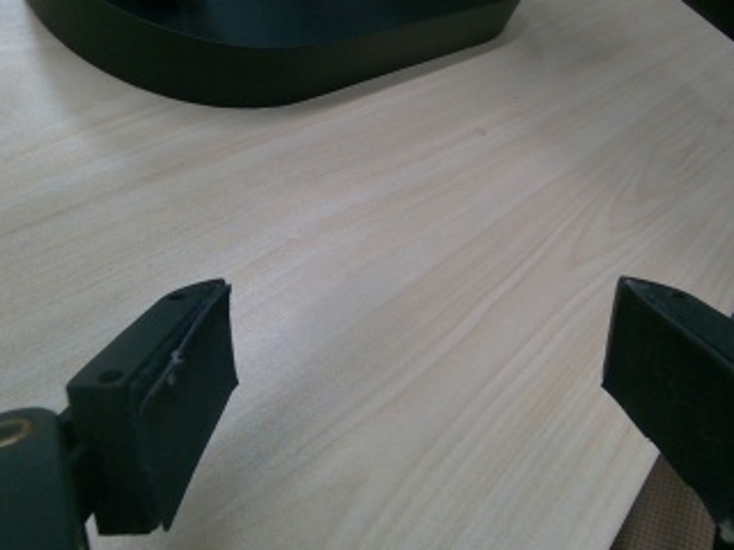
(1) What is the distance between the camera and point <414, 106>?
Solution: ~24.6 cm
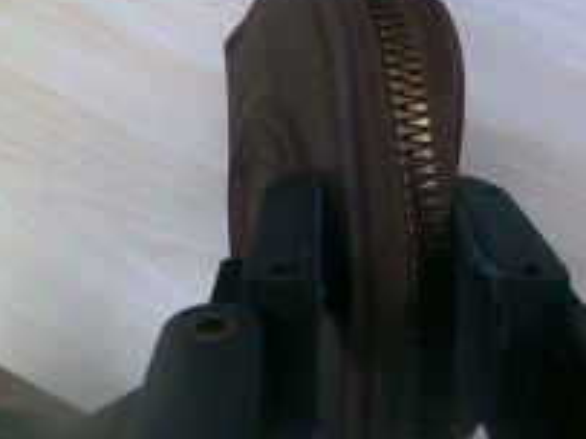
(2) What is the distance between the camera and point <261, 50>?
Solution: ~14.8 cm
